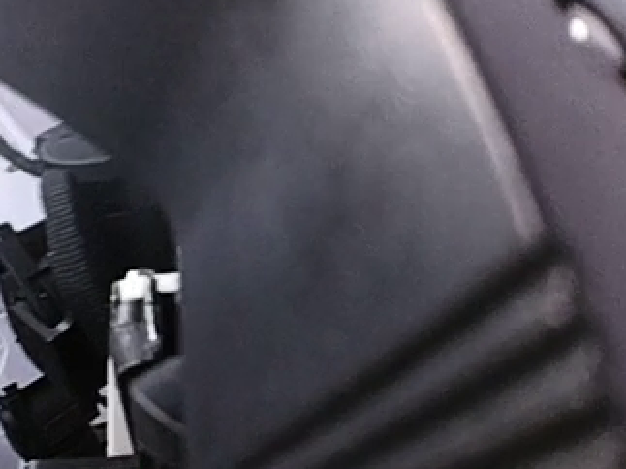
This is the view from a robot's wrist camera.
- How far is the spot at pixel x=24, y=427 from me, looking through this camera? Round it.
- 47 centimetres
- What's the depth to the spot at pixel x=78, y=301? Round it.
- 20 centimetres
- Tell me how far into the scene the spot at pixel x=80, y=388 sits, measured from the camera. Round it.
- 25 centimetres
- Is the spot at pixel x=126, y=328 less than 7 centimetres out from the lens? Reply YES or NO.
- NO
